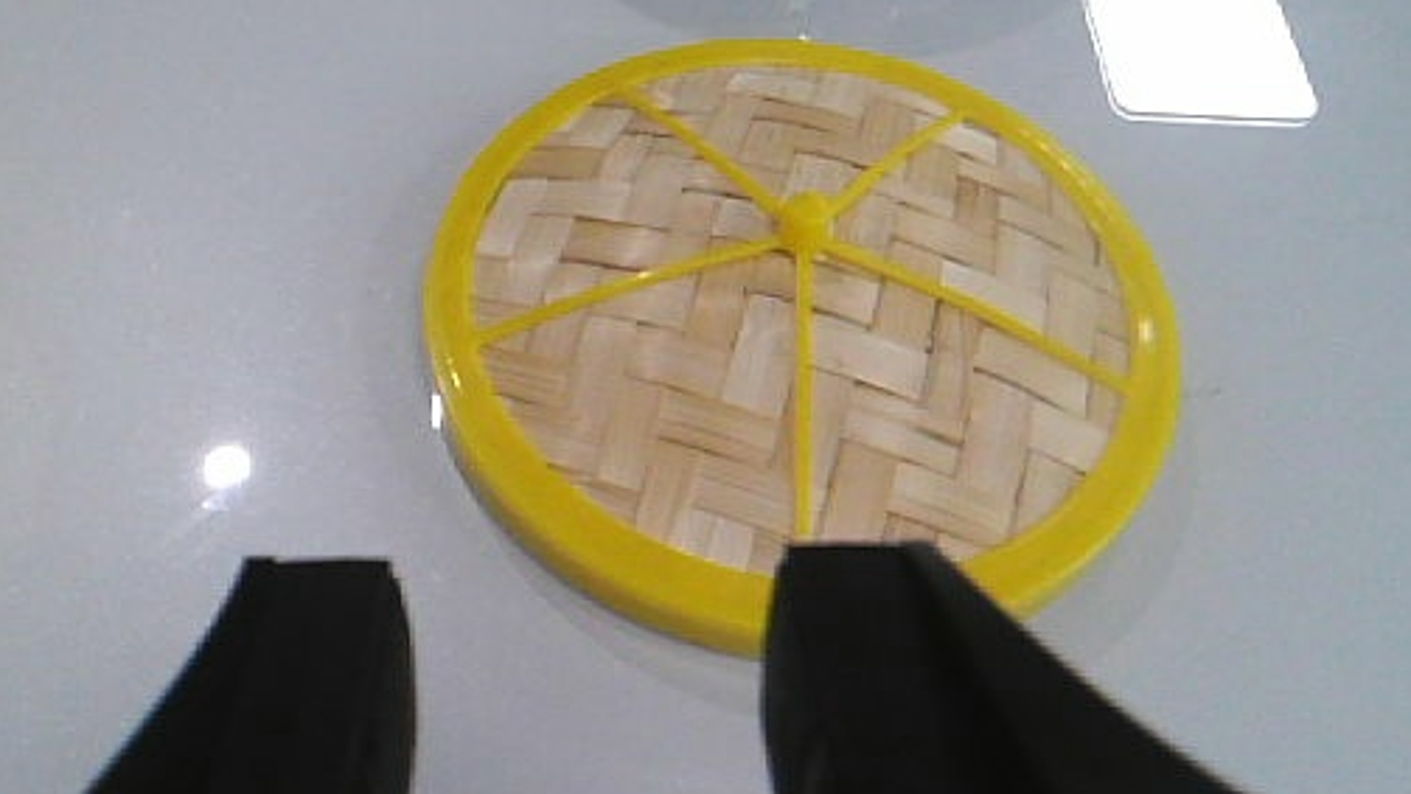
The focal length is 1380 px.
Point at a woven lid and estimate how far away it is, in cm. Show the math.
Position in the image: (767, 295)
Edges: (442, 391), (1161, 282)
Size in the image = sqrt((1161 - 442)^2 + (391 - 282)^2) = 727 px
Actual size ≈ 21.4 cm
Depth = focal length * actual size / size in the image = 1380 * 21.4 / 727 = 40.6 cm
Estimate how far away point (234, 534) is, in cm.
37.8
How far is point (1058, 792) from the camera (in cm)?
7.4
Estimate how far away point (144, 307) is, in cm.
42.6
